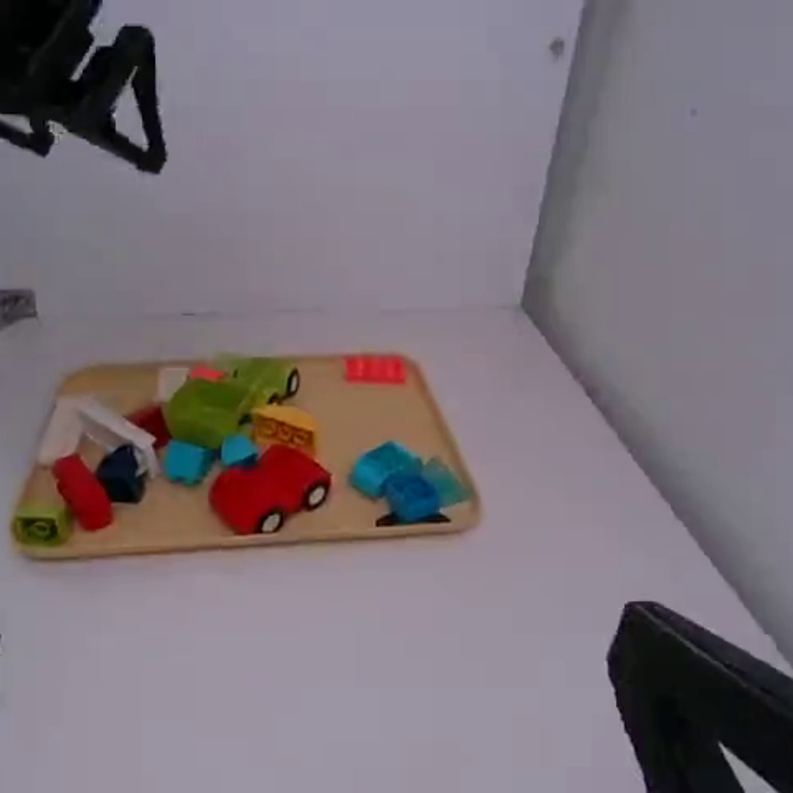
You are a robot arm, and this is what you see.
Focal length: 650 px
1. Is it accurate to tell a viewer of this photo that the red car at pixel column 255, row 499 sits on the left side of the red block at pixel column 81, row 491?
no
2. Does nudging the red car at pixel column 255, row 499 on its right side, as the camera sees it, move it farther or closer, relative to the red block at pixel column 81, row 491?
closer
